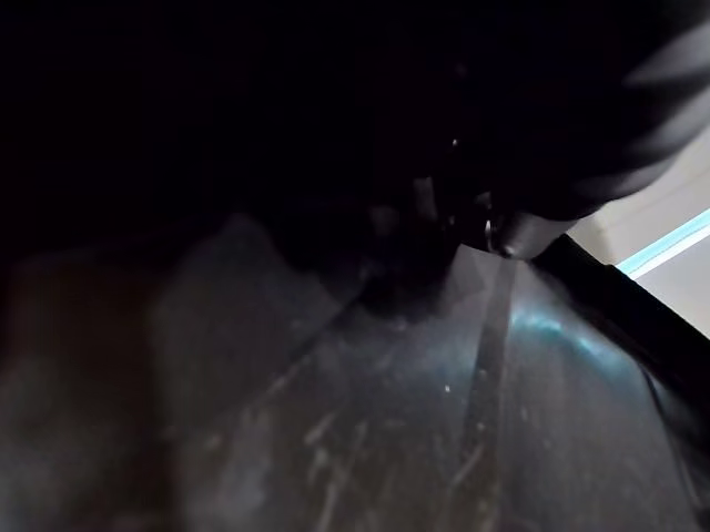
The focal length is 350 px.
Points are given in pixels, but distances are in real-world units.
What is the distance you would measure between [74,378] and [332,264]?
0.058m

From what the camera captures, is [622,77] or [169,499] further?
[169,499]

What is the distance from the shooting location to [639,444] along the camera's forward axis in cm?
15.4

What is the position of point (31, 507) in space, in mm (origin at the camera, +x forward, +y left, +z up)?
(87, 85, -56)

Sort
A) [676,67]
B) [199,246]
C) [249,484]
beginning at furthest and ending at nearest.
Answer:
[249,484], [199,246], [676,67]

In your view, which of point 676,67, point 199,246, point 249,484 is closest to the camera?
point 676,67

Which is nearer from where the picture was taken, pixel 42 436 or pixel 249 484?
pixel 42 436

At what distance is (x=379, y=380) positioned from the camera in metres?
0.082

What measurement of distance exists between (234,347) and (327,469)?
0.037 metres

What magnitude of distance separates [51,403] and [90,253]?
0.091ft

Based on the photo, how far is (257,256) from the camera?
0.080m

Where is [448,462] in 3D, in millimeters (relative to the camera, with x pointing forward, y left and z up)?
(82, -20, -41)

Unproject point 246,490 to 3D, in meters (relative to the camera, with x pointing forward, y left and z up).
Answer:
(0.106, 0.035, -0.061)

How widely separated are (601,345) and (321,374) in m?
0.134

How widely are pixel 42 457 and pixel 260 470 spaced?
57mm

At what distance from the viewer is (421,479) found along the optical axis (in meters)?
0.080

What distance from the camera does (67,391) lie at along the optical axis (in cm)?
6.3

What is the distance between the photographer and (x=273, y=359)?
0.076 m

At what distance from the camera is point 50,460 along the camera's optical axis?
9.2 centimetres

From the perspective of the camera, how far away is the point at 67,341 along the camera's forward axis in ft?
0.234

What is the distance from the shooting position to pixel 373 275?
0.093m

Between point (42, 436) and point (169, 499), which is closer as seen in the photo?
point (42, 436)

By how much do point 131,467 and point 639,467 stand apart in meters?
0.188
